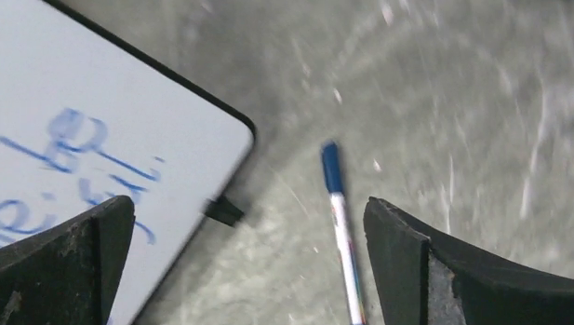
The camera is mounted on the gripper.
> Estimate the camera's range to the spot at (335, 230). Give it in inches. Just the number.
12.3
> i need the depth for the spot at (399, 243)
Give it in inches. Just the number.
4.4
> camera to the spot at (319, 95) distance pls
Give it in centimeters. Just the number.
33.9
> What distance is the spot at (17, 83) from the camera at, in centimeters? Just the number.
25.5
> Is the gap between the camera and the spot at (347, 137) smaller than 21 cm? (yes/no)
no
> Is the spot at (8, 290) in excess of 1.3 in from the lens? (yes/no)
yes
